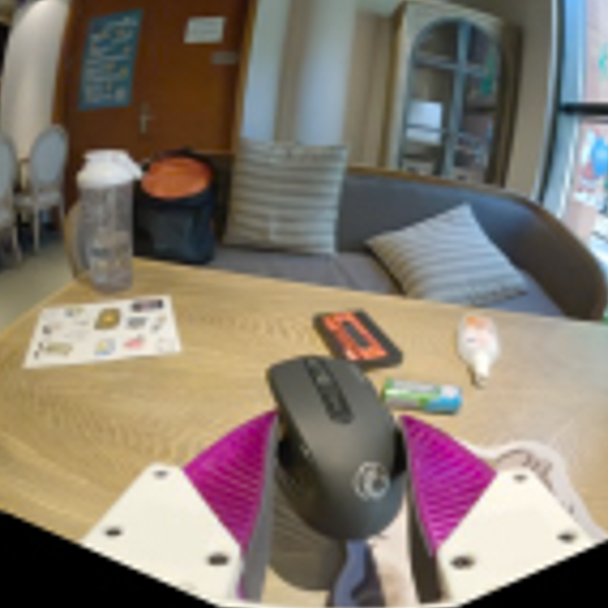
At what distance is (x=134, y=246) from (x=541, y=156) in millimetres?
2121

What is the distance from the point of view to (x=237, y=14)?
2.158 m

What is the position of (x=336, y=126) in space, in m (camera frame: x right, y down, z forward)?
(0.208, -1.245, 2.421)

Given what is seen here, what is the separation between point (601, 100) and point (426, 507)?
2168 millimetres

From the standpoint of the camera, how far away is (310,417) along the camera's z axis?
14.0 cm

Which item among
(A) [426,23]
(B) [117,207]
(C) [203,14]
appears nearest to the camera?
(B) [117,207]

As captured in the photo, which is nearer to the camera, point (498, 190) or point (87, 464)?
point (87, 464)

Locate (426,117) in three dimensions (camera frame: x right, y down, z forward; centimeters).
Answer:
(76.5, -119.1, 209.8)

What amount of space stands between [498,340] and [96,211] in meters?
0.642

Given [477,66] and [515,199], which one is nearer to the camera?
[515,199]

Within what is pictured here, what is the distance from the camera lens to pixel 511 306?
3.710ft

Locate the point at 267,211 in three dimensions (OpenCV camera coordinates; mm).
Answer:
(-139, -341, 1368)

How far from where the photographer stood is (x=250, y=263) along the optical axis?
131.3 cm

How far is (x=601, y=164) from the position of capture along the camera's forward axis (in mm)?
1349

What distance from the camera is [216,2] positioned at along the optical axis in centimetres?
209.5

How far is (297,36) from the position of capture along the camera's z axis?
2125mm

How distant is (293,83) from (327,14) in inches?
22.53

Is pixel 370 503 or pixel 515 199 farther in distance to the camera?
pixel 515 199

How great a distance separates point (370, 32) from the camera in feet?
6.774

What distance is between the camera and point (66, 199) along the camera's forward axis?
3022 millimetres

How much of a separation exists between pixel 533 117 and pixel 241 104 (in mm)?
2005

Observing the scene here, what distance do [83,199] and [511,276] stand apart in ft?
4.265

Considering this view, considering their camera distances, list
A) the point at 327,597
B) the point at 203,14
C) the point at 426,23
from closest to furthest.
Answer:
the point at 327,597 < the point at 426,23 < the point at 203,14
